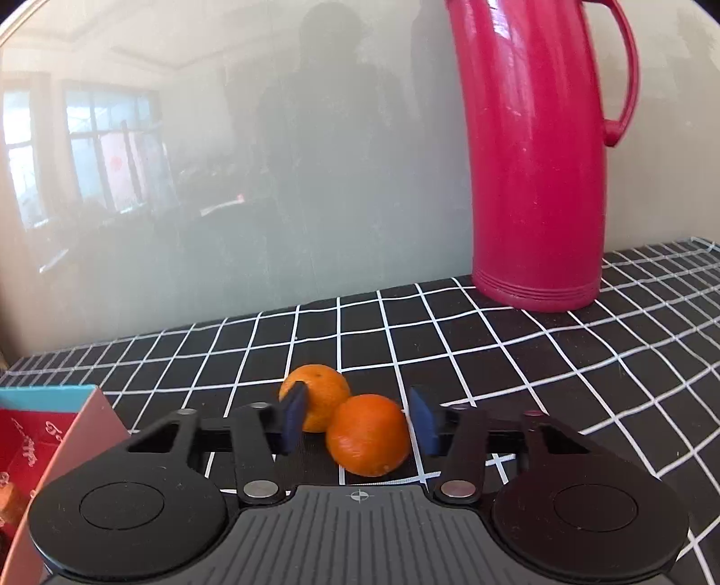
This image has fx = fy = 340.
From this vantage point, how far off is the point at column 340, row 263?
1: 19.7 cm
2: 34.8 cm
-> 2
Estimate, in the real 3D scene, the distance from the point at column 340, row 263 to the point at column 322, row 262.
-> 1.8 cm
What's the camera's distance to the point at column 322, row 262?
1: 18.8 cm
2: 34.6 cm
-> 2
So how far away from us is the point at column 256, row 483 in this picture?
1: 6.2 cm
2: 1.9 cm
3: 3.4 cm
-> 1
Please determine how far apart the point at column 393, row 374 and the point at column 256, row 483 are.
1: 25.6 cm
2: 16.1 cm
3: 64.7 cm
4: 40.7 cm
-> 2
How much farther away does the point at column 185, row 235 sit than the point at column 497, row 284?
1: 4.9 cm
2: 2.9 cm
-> 1
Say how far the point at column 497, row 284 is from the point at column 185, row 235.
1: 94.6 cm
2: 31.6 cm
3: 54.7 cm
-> 2
